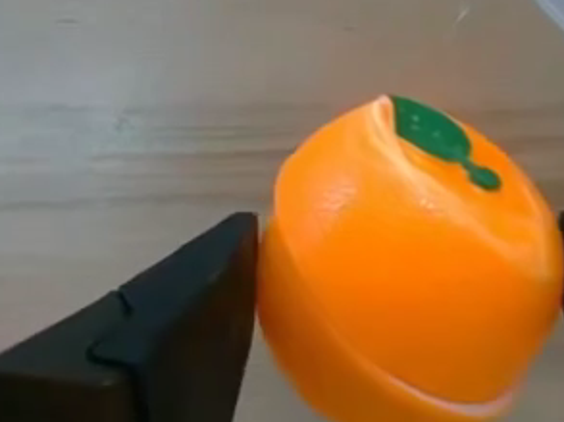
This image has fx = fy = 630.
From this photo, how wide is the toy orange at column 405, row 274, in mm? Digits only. 48
